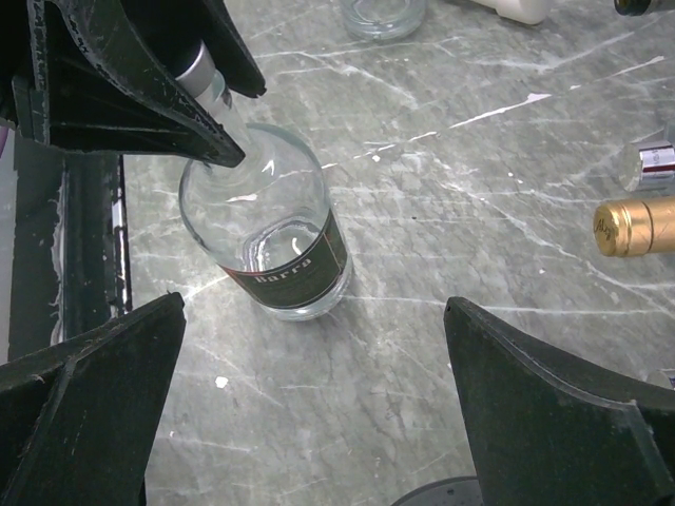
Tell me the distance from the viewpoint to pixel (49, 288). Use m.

0.430 metres

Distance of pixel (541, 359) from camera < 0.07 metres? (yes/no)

No

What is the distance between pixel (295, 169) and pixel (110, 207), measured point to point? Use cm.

29.3 centimetres

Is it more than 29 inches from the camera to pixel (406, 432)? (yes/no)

No

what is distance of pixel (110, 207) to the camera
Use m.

0.463 metres

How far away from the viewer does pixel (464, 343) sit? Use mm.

128 millimetres

